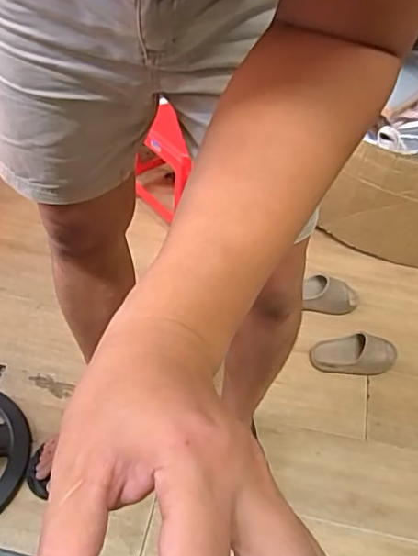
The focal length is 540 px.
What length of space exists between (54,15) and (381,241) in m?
1.039

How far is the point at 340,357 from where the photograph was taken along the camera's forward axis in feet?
3.908

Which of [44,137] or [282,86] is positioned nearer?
[282,86]

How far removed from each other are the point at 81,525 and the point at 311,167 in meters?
0.219

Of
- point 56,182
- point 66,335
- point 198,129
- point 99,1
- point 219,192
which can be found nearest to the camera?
point 219,192

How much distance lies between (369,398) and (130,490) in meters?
1.045

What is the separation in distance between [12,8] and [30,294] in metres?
0.854

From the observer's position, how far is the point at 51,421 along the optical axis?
1074 mm

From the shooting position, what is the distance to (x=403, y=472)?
1.055 metres

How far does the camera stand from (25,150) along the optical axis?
25.45 inches

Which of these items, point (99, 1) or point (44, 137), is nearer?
point (99, 1)

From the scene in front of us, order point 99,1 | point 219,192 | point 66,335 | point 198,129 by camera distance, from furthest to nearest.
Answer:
point 66,335, point 198,129, point 99,1, point 219,192

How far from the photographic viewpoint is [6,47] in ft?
1.833

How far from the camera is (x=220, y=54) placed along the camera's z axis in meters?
0.528

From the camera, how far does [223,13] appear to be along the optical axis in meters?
0.500

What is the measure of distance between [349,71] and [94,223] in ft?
1.674

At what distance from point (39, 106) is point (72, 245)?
22.2 cm

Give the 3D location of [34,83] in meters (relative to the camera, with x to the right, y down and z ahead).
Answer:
(-0.177, -0.193, 0.575)

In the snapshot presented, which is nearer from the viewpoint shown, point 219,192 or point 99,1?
point 219,192

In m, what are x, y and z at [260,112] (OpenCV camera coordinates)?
(0.029, -0.091, 0.313)

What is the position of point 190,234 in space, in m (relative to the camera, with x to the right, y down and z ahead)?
(-0.009, -0.021, 0.282)

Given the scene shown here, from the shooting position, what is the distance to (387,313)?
1323 mm

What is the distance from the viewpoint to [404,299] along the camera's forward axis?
1353mm
